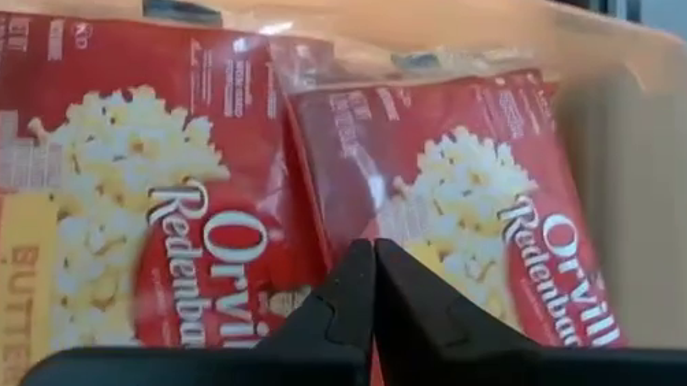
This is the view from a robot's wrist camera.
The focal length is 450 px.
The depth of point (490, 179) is 135 millimeters.
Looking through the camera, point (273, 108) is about 122 millimeters away.
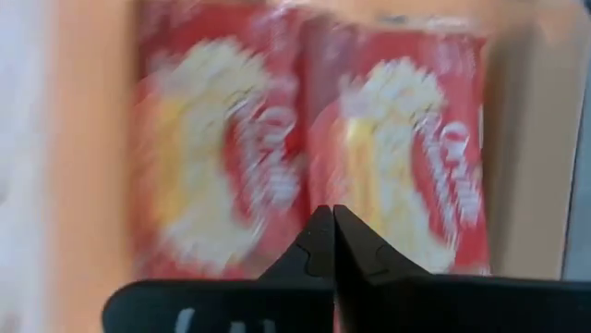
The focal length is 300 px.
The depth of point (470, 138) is 169 millimeters.
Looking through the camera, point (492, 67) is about 204 millimeters away.
